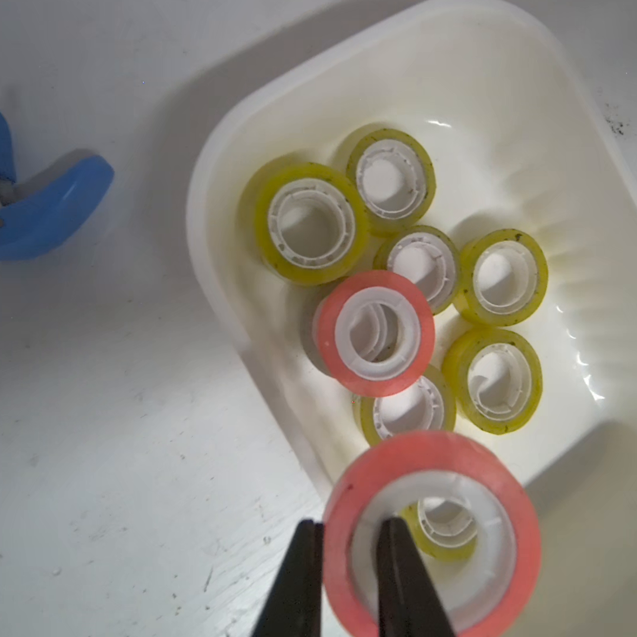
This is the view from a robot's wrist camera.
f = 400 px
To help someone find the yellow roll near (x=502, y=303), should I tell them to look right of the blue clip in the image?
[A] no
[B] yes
[B]
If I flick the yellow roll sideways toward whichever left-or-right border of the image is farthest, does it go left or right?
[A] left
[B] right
[A]
